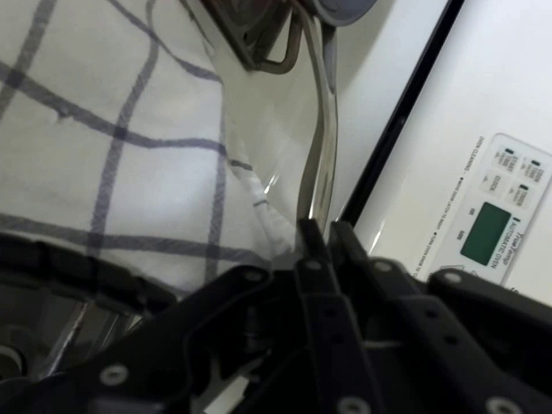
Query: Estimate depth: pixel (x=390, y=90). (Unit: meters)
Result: 0.403 m
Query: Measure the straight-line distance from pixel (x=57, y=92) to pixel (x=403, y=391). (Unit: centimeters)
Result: 14.5 cm
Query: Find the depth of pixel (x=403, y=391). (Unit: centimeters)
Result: 8.6 cm
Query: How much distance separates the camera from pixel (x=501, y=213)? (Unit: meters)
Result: 0.372 m
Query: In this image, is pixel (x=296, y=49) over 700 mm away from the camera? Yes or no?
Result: no
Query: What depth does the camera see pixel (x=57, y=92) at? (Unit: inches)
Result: 5.8 in
